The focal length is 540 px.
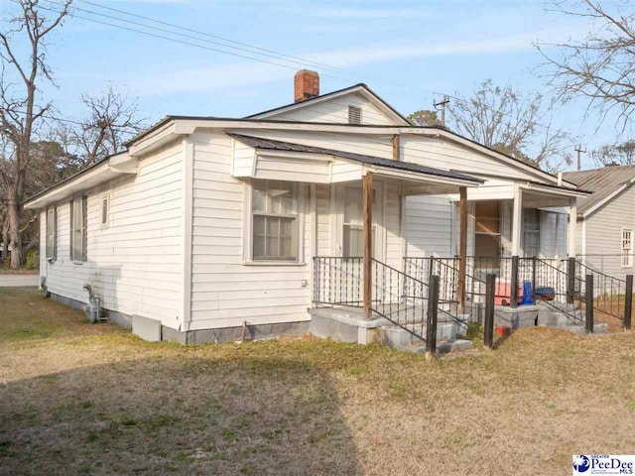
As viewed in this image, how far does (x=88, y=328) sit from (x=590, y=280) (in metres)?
9.32

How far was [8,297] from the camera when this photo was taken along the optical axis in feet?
53.9

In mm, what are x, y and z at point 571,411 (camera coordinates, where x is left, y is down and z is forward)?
(-2531, 1722, 5414)

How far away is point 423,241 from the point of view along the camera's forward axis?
11.0 m

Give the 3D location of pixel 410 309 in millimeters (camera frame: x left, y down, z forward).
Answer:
(-1579, 1224, 9266)

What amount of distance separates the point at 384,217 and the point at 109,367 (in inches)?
216

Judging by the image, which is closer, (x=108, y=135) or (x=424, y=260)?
(x=424, y=260)

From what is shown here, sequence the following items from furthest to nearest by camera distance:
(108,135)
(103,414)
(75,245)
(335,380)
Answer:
(108,135) → (75,245) → (335,380) → (103,414)

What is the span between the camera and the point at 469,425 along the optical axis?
491 cm

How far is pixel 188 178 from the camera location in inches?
316

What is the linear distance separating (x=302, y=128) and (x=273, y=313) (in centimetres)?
319

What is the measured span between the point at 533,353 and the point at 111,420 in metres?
5.97

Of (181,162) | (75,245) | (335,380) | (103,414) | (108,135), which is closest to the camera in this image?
(103,414)

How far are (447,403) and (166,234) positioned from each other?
5.12 metres

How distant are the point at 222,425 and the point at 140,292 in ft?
17.7

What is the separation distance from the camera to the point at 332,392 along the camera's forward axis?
19.4ft

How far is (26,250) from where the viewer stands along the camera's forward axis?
3897 centimetres

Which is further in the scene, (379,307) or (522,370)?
(379,307)

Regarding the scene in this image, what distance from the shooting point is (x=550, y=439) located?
15.0ft

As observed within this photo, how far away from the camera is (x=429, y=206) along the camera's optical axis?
36.8ft

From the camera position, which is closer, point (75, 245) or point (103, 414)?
point (103, 414)

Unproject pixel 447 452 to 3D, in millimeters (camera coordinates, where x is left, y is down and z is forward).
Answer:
(-1025, 1687, 4277)

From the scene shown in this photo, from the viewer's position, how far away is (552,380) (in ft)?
21.7
